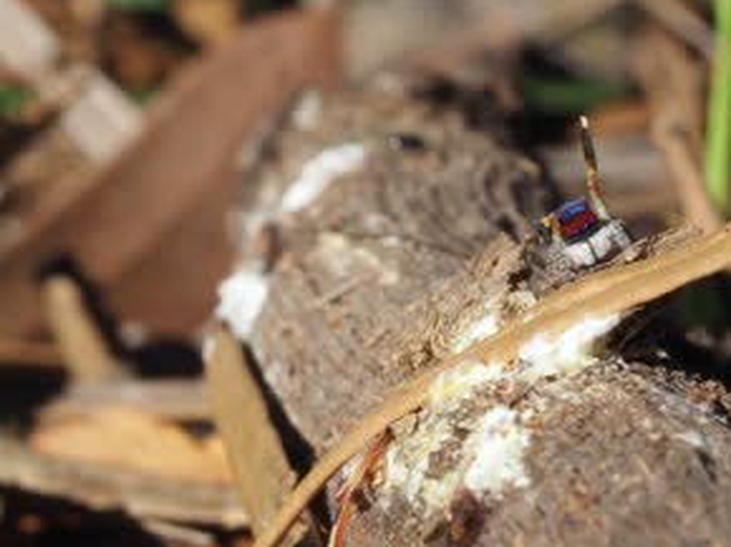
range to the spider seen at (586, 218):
11.0 cm.
